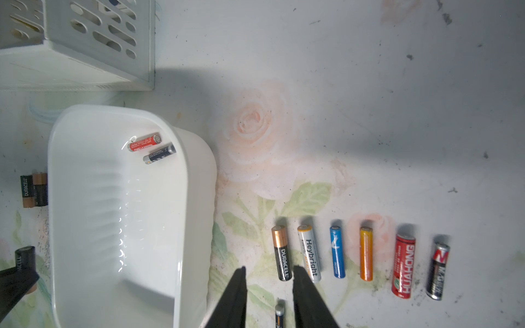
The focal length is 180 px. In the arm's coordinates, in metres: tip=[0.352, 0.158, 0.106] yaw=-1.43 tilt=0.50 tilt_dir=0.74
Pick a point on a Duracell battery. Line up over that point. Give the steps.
Duracell battery: at (279, 238)
Spot straight below the gripper: (291, 217)
Offset right in the image ≈ -0.009 m
Offset up in the image ≈ -0.017 m
Image right, in the arm's axes = (cos(yaw), sin(yaw)) = (cos(-1.43), sin(-1.43)) = (0.140, -0.990)
Image up, in the arm's axes = (-sin(yaw), cos(yaw)) = (0.990, 0.140)
Move = offset right · image right + offset up · image up = -0.009 · (0.140, -0.990) + (-0.017) · (0.990, 0.140) = (-0.018, 0.007) m
New position = tip + move = (0.352, 0.158) + (-0.018, 0.007) = (0.334, 0.165) m
Length of the move = √((-0.018)² + 0.007²) = 0.019 m
Already lined up (within 0.02 m)? 0.019 < 0.02, so yes
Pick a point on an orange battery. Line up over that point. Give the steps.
Orange battery: at (365, 233)
Spot straight below the gripper: (291, 217)
Offset right in the image ≈ 0.065 m
Offset up in the image ≈ -0.005 m
Image right, in the arm's axes = (cos(yaw), sin(yaw)) = (cos(-1.43), sin(-1.43)) = (0.140, -0.990)
Image up, in the arm's axes = (-sin(yaw), cos(yaw)) = (0.990, 0.140)
Move = offset right · image right + offset up · image up = 0.065 · (0.140, -0.990) + (-0.005) · (0.990, 0.140) = (0.004, -0.065) m
New position = tip + move = (0.352, 0.158) + (0.004, -0.065) = (0.356, 0.093) m
Length of the move = √(0.004² + (-0.065)²) = 0.065 m
Already lined up (within 0.02 m)? 0.065 ≥ 0.02, so no
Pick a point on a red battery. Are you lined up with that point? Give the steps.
Red battery: at (152, 140)
Spot straight below the gripper: (291, 217)
Offset right in the image ≈ -0.161 m
Offset up in the image ≈ 0.072 m
Image right, in the arm's axes = (cos(yaw), sin(yaw)) = (cos(-1.43), sin(-1.43)) = (0.140, -0.990)
Image up, in the arm's axes = (-sin(yaw), cos(yaw)) = (0.990, 0.140)
Move = offset right · image right + offset up · image up = -0.161 · (0.140, -0.990) + 0.072 · (0.990, 0.140) = (0.049, 0.169) m
New position = tip + move = (0.352, 0.158) + (0.049, 0.169) = (0.401, 0.327) m
Length of the move = √(0.049² + 0.169²) = 0.176 m
Lined up (within 0.02 m)? 0.176 ≥ 0.02, so no
